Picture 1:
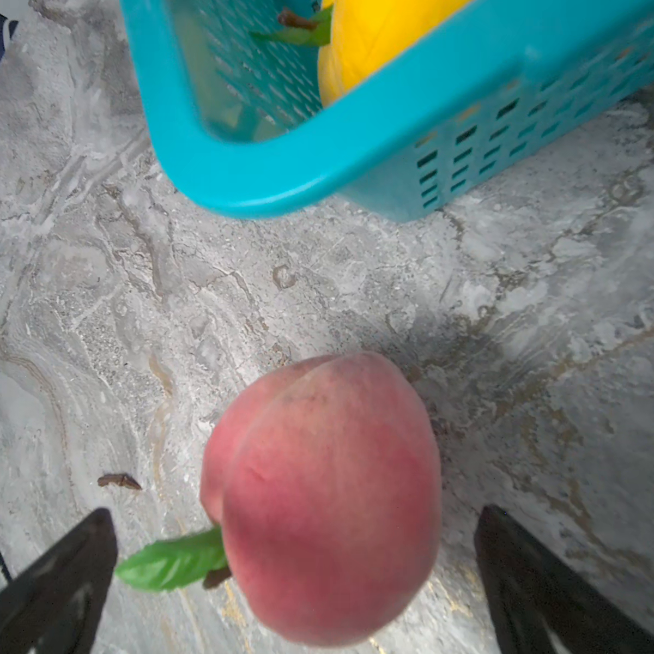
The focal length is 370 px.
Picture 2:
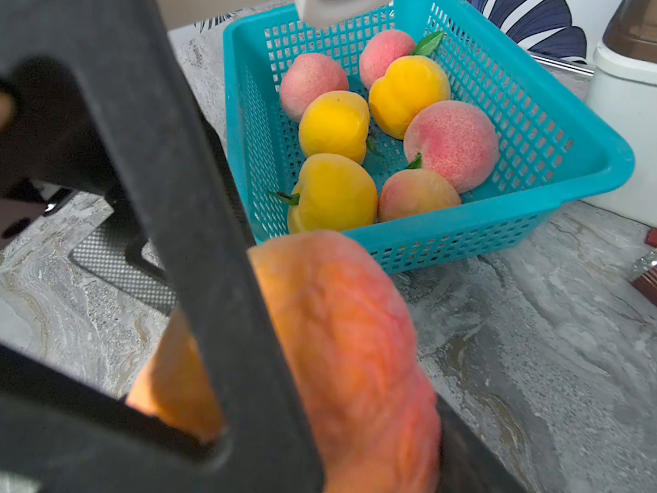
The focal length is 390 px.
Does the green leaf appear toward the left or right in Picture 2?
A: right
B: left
A
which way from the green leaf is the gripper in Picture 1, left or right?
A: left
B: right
B
